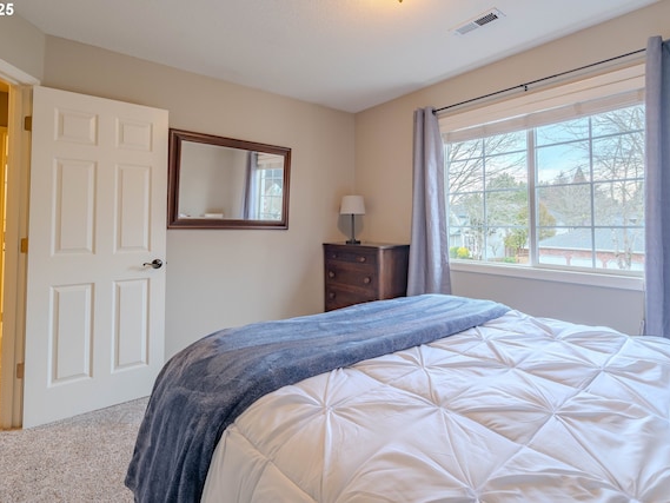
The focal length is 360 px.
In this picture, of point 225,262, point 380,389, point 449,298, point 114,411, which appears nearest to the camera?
point 380,389

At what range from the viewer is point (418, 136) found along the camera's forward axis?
10.2 feet

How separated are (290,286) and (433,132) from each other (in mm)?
1905

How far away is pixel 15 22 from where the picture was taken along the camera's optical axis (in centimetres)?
208

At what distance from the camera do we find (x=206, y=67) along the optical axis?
2.81 metres

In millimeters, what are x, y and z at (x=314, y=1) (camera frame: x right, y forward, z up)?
(-112, 2004, 1393)

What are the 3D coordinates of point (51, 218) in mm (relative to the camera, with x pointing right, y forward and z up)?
(-1770, 2249, 206)

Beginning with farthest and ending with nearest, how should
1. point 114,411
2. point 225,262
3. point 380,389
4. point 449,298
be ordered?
point 225,262 > point 114,411 > point 449,298 > point 380,389

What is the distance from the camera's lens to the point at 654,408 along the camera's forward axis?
2.97 ft

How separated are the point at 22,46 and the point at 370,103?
2646 millimetres

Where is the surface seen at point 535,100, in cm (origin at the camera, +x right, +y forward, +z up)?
(140, 250, 105)

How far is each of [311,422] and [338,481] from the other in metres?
0.19

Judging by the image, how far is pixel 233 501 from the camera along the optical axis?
0.81 m

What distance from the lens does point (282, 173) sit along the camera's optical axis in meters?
3.35

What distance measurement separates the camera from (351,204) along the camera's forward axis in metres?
3.55

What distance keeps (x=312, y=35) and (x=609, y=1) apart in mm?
1722

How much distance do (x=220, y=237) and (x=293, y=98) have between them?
150 centimetres

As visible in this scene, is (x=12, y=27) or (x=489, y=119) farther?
(x=489, y=119)

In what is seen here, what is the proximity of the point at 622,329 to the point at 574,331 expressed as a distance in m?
0.99

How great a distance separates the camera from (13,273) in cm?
220

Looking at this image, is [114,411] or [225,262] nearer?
[114,411]

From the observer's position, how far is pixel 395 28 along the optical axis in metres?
2.27

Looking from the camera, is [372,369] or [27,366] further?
[27,366]
